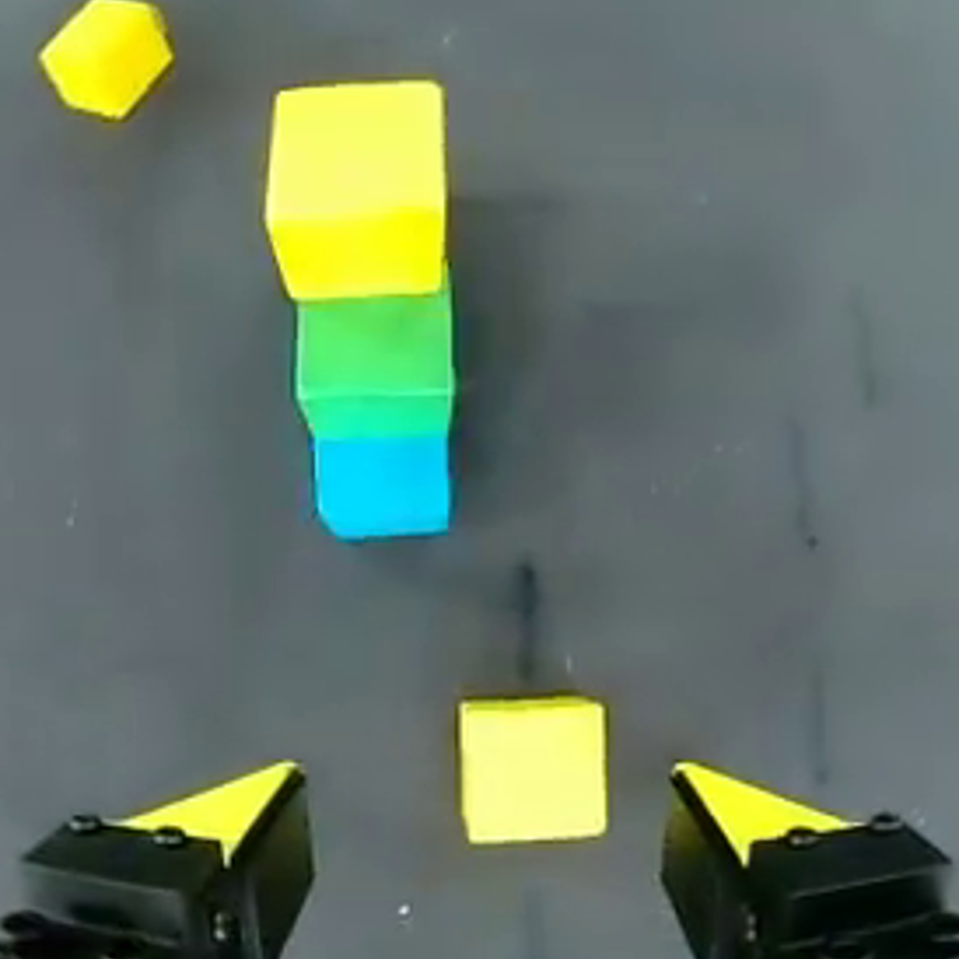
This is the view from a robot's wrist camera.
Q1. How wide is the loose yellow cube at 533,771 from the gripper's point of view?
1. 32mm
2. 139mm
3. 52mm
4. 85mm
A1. 1.

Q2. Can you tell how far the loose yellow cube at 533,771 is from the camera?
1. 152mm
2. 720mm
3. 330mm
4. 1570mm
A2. 1.

